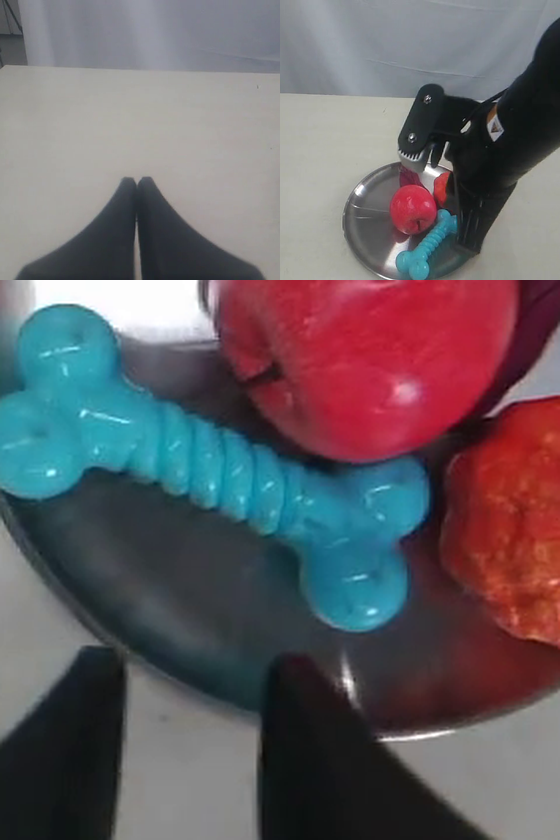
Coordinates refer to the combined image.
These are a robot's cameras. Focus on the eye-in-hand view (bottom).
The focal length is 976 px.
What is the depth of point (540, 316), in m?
0.309
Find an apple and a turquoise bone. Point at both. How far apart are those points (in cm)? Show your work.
Apple: at (366, 300), depth ≈ 24.3 cm
Turquoise bone: at (207, 463), depth ≈ 28.6 cm
Gap in the image plane ≈ 5.5 cm
Depth gap = 28.6 - 24.3 = 4.3 cm
Straight-line distance = sqrt(gap in the image plane^2 + depth gap^2) = sqrt(5.5^2 + 4.3^2) = 7.0 cm
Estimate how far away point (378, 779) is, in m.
0.087
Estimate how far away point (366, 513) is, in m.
0.297
